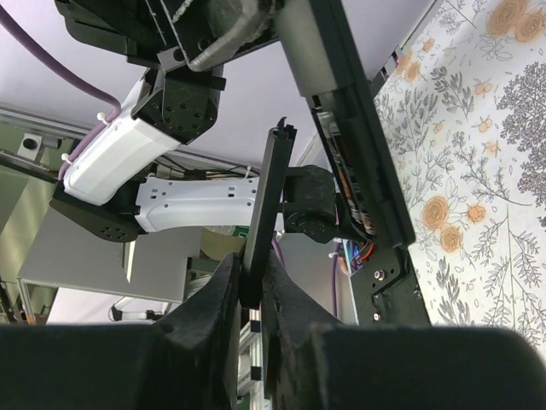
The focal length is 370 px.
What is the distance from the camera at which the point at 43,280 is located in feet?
6.397

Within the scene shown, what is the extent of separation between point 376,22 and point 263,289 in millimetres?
633

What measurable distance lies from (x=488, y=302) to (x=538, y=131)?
0.160 metres

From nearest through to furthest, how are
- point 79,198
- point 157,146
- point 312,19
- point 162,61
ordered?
point 312,19 → point 162,61 → point 157,146 → point 79,198

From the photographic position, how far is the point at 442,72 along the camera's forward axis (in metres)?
0.475

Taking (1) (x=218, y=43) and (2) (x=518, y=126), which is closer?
(1) (x=218, y=43)

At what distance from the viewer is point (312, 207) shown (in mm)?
455

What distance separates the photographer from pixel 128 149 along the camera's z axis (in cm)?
36.3

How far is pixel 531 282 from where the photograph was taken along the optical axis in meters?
0.316

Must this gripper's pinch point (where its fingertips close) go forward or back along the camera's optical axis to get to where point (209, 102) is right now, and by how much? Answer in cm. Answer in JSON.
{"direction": "forward", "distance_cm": 14.8}

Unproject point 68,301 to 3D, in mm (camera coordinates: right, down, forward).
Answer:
(-1869, 885, 3247)

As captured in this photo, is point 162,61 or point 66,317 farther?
point 66,317

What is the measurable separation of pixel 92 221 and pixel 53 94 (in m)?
0.403

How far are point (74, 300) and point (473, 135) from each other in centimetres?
363.2

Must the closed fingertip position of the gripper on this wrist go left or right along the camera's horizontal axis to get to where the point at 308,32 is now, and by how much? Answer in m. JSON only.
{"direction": "right", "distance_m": 0.019}

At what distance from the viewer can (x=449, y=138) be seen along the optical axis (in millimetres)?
440

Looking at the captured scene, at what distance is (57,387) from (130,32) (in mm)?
274

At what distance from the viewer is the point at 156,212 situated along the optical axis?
0.469 metres

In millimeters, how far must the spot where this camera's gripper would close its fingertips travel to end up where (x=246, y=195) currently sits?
330

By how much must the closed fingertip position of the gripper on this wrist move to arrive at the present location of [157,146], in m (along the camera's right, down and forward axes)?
(-0.104, -0.077, 0.205)

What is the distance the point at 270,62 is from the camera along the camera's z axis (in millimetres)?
676

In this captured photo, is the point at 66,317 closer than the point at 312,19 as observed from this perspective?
No

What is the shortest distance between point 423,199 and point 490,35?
19.2 centimetres

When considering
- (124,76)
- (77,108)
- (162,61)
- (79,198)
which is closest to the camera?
(162,61)

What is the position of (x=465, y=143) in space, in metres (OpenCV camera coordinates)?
(0.210, -0.068, 0.415)

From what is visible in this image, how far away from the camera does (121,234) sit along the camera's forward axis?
482 millimetres

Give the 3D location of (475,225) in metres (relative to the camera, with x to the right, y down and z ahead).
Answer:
(0.203, 0.020, 0.381)
